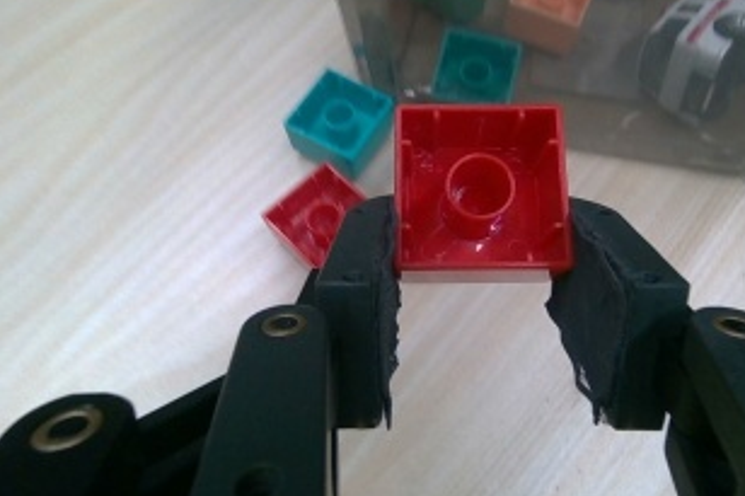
To get to the blue brick at (337, 124), must the toy car move right or left in the picture?
(a) right
(b) left
=> b
Would the blue brick at (337, 124) be narrow enough for fingers opened to 0.6 in?
(a) No
(b) Yes
=> a
Should the blue brick at (337, 124) go down or up in the frame in order to reach the toy car?
(a) up
(b) down
=> a
